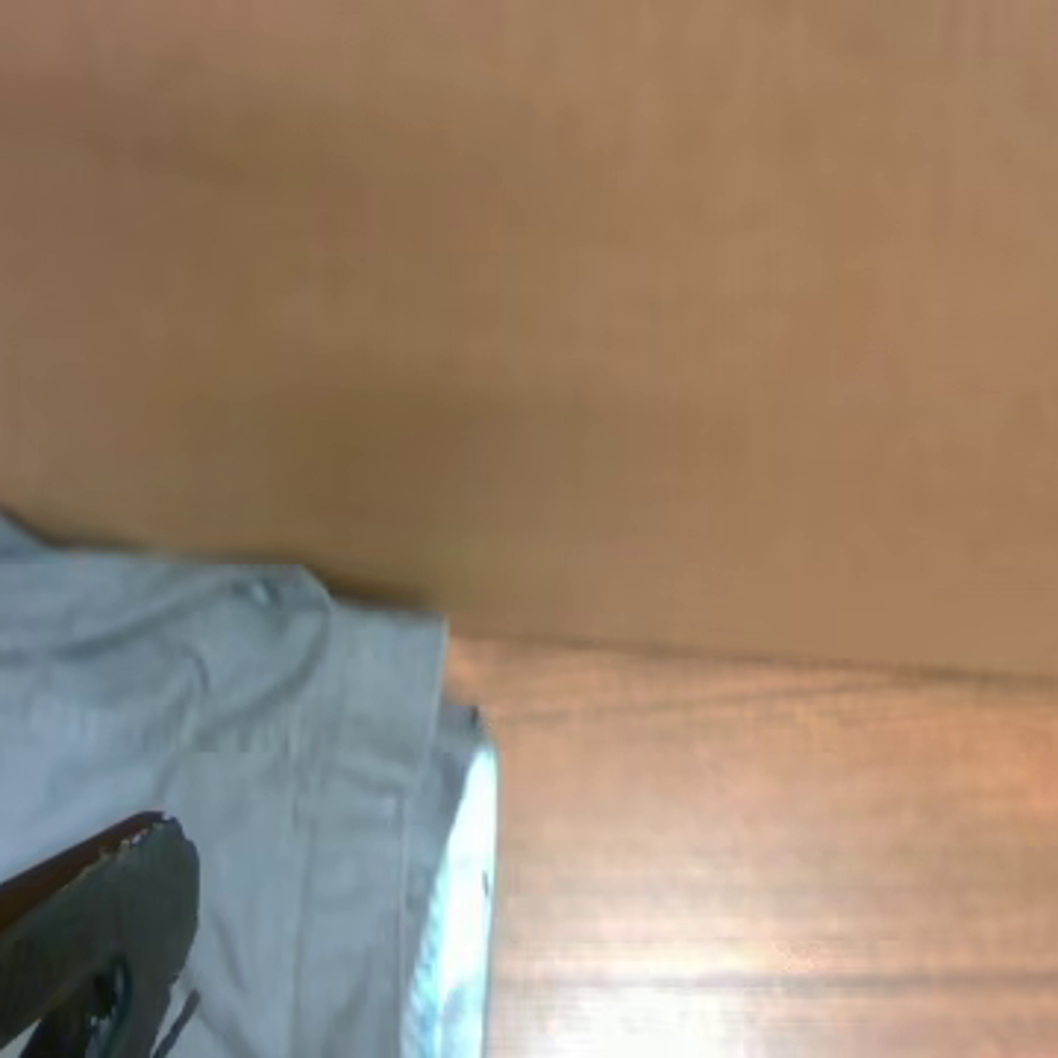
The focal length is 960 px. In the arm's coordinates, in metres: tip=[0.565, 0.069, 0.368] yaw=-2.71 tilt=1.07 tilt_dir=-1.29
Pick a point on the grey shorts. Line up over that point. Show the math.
Grey shorts: pixel (92, 765)
Spot straight below the gripper: below the image
Gap right in the image ≈ -0.142 m
Gap up in the image ≈ 0.104 m
Image right, in the arm's axes = (cos(yaw), sin(yaw)) = (cos(-2.71), sin(-2.71)) = (-0.908, -0.418)
Image up, in the arm's axes = (-sin(yaw), cos(yaw)) = (0.418, -0.908)
Move = gap right × image right + gap up × image up = -0.142 × (-0.908, -0.418) + 0.104 × (0.418, -0.908) = (0.172, -0.035) m
New position = tip + move = (0.565, 0.069) + (0.172, -0.035) = (0.737, 0.034) m
Distance to move = √(0.172² + (-0.035)²) = 0.176 m
Lined up before moving (within 0.02 m)? 0.176 ≥ 0.02, so no
